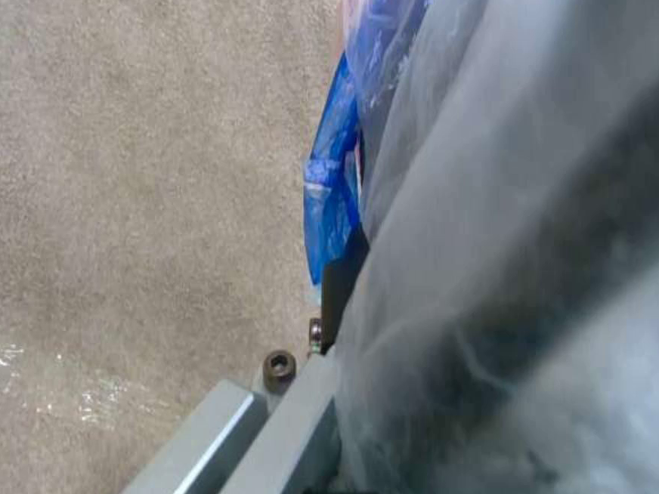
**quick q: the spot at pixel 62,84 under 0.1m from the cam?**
no

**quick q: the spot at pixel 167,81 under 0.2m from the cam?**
no

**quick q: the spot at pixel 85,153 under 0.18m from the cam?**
no

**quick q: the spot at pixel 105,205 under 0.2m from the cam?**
no

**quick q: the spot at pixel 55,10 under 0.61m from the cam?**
yes

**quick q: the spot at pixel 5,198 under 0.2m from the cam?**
no

